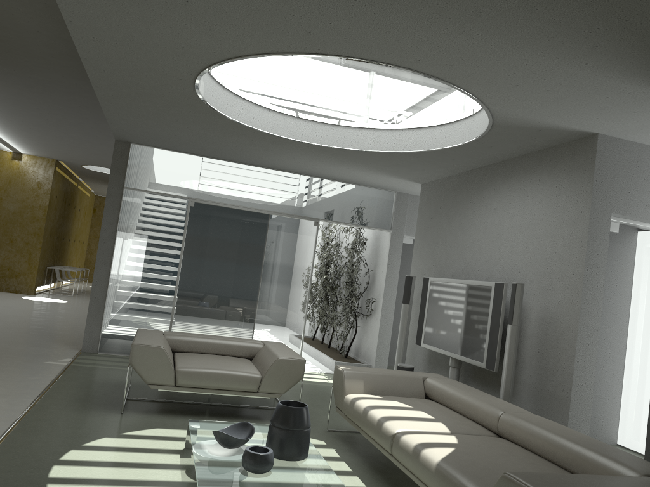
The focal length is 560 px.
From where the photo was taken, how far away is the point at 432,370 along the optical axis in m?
6.38

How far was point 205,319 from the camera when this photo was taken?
738cm

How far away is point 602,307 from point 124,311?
5464 mm

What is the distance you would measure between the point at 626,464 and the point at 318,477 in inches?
61.9

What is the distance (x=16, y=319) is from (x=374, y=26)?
822 centimetres

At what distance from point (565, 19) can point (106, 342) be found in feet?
20.7

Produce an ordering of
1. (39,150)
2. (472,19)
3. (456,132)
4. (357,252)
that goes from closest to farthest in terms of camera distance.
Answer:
(472,19)
(456,132)
(357,252)
(39,150)

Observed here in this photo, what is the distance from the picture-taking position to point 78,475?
3.21 metres

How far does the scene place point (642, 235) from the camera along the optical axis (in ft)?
15.4

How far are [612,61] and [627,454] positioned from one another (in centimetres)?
213

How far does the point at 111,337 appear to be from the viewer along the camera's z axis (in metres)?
7.10

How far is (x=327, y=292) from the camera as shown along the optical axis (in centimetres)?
935

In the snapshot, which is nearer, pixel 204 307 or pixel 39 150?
pixel 204 307

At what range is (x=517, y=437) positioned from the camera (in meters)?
3.52

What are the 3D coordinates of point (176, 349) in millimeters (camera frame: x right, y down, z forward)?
(-1414, 1014, 5370)

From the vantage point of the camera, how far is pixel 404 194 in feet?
27.0

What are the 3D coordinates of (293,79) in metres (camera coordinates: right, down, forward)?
(-0.27, -1.42, 4.89)

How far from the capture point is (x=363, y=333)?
28.4ft

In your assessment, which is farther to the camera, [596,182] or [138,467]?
[596,182]

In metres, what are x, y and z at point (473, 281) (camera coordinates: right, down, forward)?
(1.42, 0.36, 5.39)

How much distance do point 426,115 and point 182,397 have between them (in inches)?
140

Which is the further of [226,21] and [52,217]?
[52,217]

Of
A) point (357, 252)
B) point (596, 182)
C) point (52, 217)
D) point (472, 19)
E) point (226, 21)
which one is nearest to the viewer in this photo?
point (472, 19)
